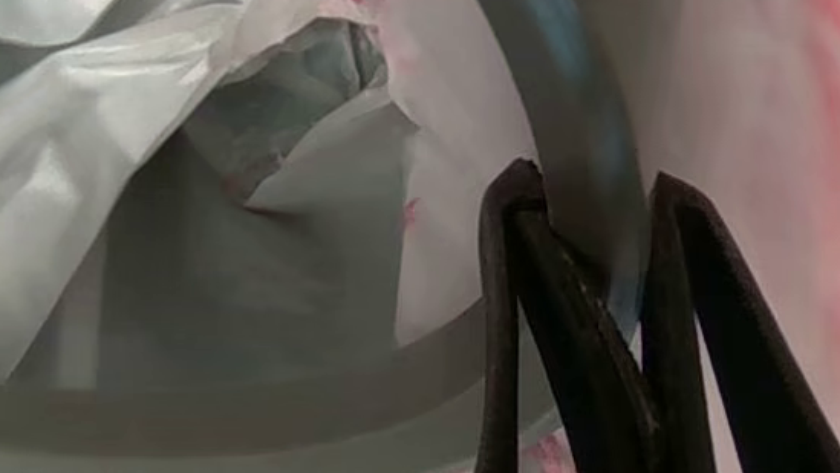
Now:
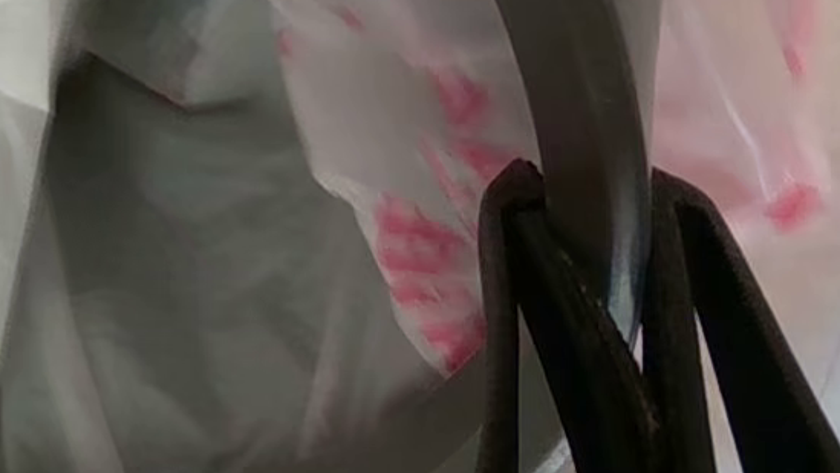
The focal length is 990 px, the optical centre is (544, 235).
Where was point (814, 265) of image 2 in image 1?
out of view
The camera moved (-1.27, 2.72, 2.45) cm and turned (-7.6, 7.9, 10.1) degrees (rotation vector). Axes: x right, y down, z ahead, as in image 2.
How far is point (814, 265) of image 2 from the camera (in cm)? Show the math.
Match in image 1: out of view, so can't triangulate
Estimated depth ≈ 57.0 cm
